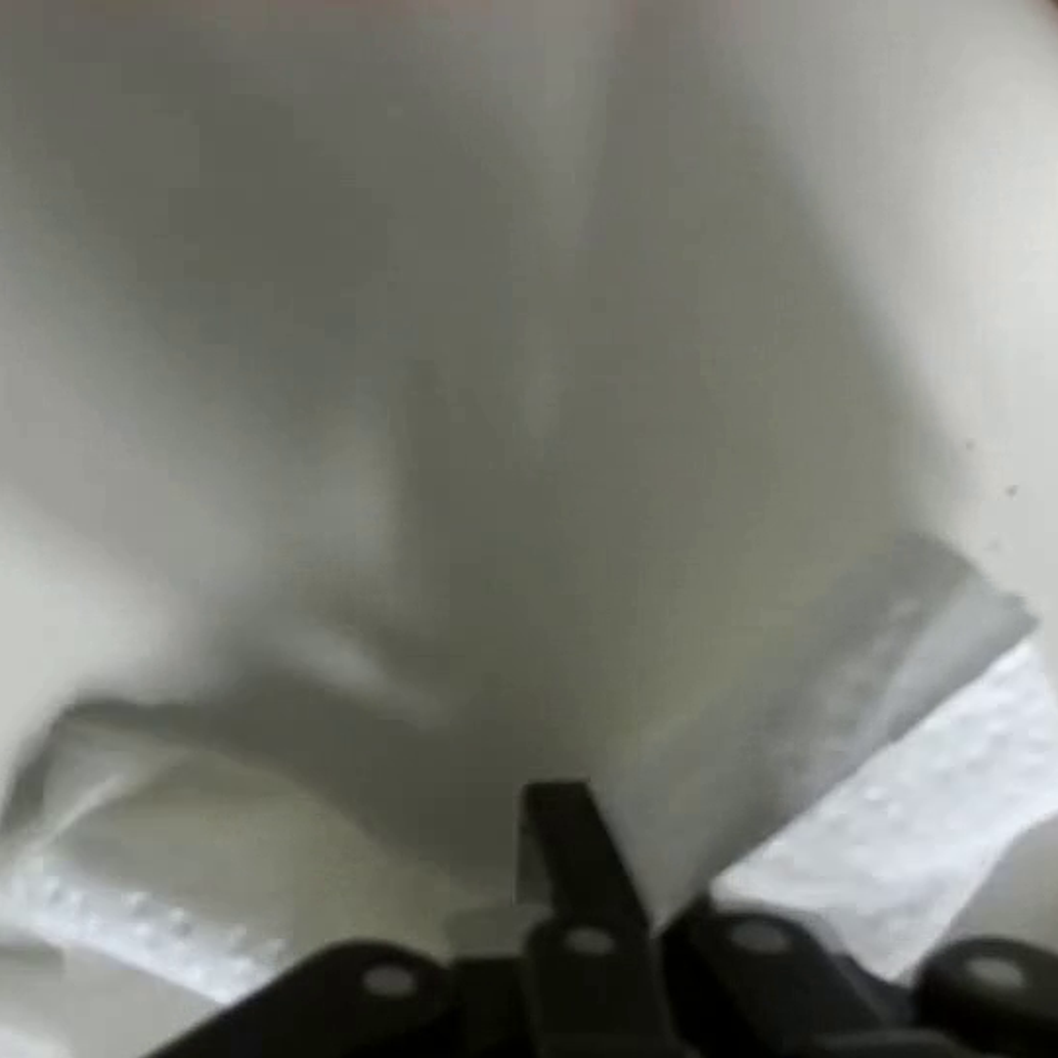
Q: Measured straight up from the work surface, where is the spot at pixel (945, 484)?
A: Its height is 0.0 cm.
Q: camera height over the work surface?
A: It's 15.6 cm up.
